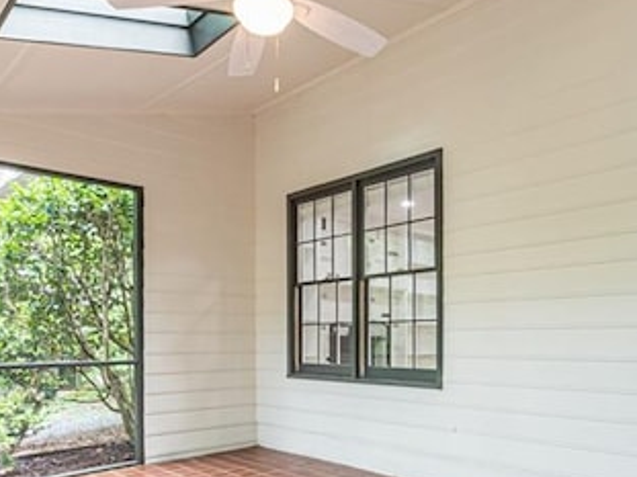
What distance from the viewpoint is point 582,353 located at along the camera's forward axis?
3.51 m

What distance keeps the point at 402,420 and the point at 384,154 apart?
2.12 meters

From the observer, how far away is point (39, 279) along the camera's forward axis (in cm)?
533

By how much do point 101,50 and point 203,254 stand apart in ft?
7.27

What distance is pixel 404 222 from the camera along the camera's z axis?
191 inches

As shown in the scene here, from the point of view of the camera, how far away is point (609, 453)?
3313 millimetres

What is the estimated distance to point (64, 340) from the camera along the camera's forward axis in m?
5.33

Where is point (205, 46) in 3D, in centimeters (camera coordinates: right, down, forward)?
(-74, -126, 432)

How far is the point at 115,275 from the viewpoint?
221 inches

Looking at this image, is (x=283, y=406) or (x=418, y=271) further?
(x=283, y=406)

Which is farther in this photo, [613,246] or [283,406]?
[283,406]

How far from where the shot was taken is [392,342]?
486cm

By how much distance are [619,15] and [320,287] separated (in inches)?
124

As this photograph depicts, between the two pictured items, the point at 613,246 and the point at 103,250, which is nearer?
the point at 613,246

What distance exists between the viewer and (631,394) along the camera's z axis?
10.7 ft

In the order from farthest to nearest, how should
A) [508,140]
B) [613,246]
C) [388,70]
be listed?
[388,70] → [508,140] → [613,246]

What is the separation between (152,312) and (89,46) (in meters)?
2.31

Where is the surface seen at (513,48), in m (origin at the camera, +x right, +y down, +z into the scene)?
(1.28, -1.22, 4.14)

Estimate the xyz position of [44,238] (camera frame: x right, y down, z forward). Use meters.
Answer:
(-2.38, 0.03, 5.46)

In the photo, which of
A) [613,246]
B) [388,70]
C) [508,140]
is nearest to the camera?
[613,246]

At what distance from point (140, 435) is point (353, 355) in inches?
77.8

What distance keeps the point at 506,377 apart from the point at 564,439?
1.75 feet

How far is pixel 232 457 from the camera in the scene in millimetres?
5427
